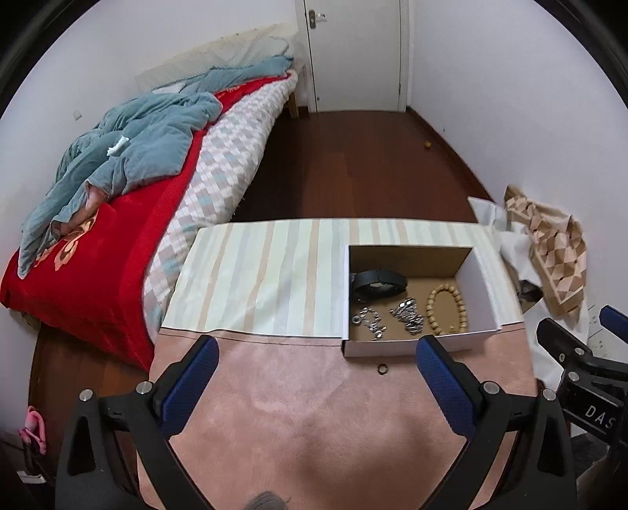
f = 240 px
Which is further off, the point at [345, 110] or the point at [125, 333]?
The point at [345, 110]
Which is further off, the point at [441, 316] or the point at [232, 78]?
The point at [232, 78]
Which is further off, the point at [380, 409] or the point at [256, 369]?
The point at [256, 369]
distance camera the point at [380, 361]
263 mm
